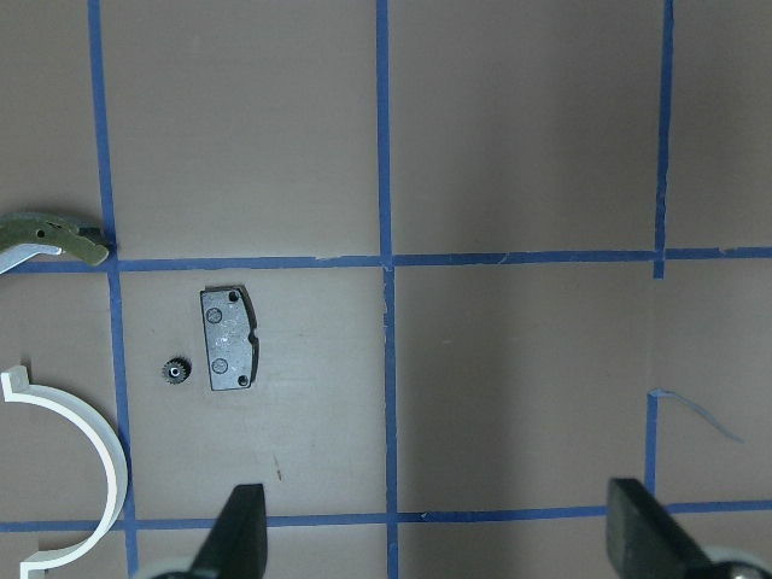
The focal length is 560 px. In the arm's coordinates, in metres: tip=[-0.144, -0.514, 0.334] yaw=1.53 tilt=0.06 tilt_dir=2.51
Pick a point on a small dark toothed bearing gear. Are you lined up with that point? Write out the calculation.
Small dark toothed bearing gear: pixel (175, 373)
Where the gripper would land: (394, 331)
Gap right in the picture: about -0.194 m
Gap up in the picture: about -0.033 m
Picture right, in the arm's axes = (cos(yaw), sin(yaw)) = (cos(1.53), sin(1.53)) = (0.041, 0.999)
Picture up, in the arm's axes = (-sin(yaw), cos(yaw)) = (-0.999, 0.041)
Move = gap right * picture right + gap up * picture up = -0.194 * (0.041, 0.999) + (-0.033) * (-0.999, 0.041) = (0.025, -0.195) m
Target = tip + move = (-0.144, -0.514) + (0.025, -0.195) = (-0.119, -0.709) m
Distance to move = sqrt(0.025^2 + (-0.195)^2) = 0.197 m
Lined up (within 0.02 m)? 0.197 >= 0.02, so no
